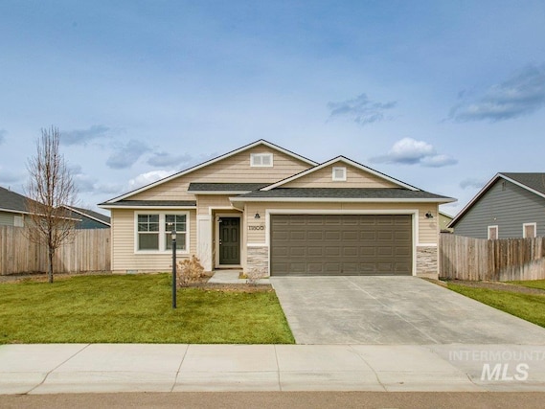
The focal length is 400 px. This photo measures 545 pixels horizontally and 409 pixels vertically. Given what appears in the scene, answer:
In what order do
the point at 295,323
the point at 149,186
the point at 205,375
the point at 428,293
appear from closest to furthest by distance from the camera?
the point at 205,375 < the point at 295,323 < the point at 428,293 < the point at 149,186

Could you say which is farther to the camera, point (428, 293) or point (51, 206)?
point (51, 206)

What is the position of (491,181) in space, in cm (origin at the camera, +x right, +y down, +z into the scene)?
(1307, -137, 2428)

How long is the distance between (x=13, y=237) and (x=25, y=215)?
10.8 meters

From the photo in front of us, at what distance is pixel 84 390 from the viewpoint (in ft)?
17.5

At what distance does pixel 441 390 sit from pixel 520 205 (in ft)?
65.7

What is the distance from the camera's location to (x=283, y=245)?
15.0 m

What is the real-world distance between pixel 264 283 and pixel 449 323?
19.8 ft

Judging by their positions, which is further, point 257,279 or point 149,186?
point 149,186

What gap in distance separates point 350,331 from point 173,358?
12.3 feet

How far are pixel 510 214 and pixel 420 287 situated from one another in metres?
13.4

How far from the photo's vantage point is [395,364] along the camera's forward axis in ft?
21.1

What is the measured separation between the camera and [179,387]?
5441mm

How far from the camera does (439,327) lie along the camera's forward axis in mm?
8848

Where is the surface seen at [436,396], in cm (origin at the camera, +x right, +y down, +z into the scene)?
(217, 255, 539)

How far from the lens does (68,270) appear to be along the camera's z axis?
1864 centimetres

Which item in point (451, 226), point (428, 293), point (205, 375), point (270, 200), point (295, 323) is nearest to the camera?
point (205, 375)

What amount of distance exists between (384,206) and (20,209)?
23730mm

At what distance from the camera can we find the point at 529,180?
21974 millimetres

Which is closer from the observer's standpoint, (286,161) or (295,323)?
(295,323)

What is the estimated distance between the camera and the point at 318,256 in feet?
49.3

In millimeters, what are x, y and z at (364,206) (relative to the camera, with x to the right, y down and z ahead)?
(3467, 73, 15237)

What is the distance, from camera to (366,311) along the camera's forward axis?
1002 centimetres
